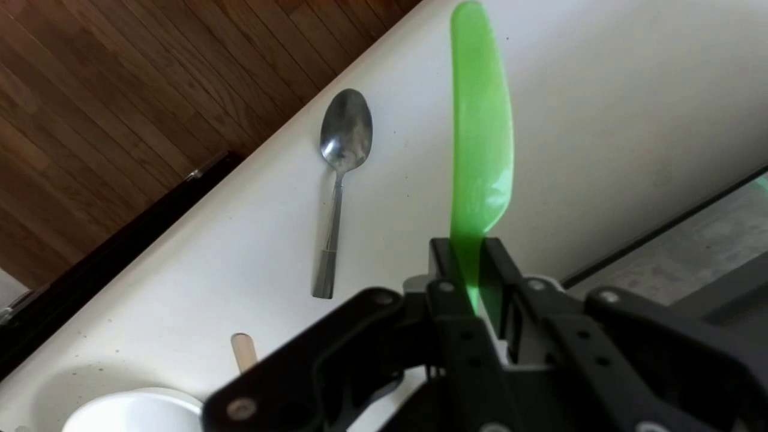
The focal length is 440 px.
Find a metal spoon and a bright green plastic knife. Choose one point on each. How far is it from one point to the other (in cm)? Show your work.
Metal spoon: at (347, 131), depth ≈ 27.6 cm
Bright green plastic knife: at (479, 119), depth ≈ 15.2 cm
Difference across the image ≈ 6.1 cm
Depth difference = 27.6 − 15.2 = 12.4 cm
Straight-line distance = √(difference across the image² + depth difference²) = √(6.1² + 12.4²) = 13.8 cm
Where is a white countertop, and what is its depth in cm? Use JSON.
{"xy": [396, 197], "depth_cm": 31.7}
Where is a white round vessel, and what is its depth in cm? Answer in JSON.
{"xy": [137, 414], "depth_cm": 36.4}
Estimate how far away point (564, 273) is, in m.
0.35
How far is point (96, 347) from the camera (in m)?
0.36
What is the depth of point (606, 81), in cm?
29.0
